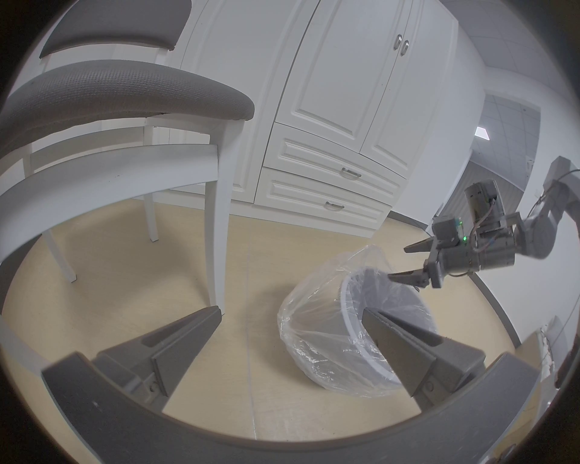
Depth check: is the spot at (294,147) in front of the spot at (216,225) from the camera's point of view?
No
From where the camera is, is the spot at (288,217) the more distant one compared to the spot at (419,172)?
No
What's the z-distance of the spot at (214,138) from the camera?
13.5cm
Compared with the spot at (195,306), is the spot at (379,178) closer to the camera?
No
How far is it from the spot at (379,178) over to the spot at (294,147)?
46.4cm
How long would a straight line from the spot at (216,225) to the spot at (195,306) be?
29.4cm
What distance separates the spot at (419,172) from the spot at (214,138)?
197.7cm
